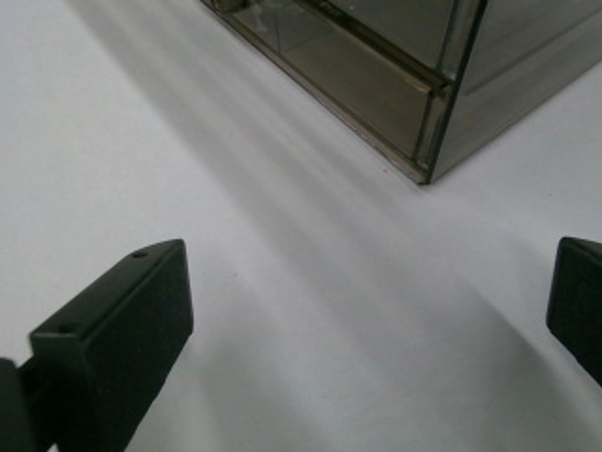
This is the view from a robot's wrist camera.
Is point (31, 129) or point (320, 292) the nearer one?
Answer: point (320, 292)
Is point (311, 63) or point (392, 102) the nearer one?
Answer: point (392, 102)
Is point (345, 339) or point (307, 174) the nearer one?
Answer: point (345, 339)
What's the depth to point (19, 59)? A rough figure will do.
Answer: ~7 inches
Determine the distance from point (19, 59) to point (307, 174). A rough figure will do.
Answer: ~5 inches
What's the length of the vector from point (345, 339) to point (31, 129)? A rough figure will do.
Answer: ~5 inches
